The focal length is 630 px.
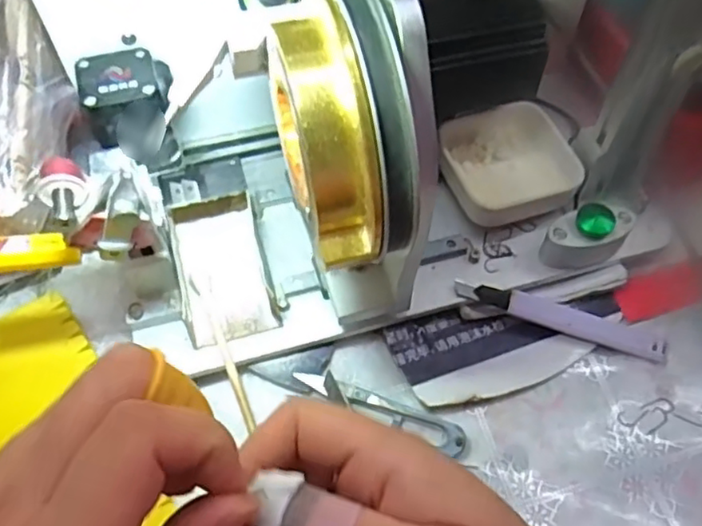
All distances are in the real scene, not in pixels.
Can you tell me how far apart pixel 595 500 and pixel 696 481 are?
60mm

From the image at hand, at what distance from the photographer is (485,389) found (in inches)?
14.28

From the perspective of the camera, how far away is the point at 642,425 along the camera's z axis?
1.173 feet

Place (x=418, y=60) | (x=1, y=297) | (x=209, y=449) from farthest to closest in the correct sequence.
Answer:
(x=1, y=297), (x=418, y=60), (x=209, y=449)

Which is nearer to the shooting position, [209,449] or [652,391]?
[209,449]

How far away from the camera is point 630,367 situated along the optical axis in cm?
37.8

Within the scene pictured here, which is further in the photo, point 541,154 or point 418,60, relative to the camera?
point 541,154

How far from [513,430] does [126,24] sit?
0.320m

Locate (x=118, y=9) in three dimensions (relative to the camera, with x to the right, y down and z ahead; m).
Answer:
(-0.127, -0.139, 0.363)

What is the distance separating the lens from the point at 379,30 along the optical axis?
236mm

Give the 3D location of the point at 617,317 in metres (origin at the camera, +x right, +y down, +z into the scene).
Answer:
(0.171, 0.035, 0.395)

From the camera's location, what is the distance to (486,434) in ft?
1.166

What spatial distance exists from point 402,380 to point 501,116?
19.2 centimetres

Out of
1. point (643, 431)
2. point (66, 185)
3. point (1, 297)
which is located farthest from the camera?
point (1, 297)

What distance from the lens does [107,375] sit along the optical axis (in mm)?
168

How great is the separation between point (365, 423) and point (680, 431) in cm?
24.7

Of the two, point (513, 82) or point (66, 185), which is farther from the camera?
point (513, 82)

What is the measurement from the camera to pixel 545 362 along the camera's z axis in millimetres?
377

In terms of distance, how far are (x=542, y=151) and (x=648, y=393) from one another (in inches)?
6.88

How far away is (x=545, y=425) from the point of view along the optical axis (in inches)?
14.15

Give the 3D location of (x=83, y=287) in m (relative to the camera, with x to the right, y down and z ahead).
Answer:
(-0.168, 0.016, 0.408)

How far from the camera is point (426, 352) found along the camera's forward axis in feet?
1.231

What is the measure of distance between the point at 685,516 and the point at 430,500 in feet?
0.737
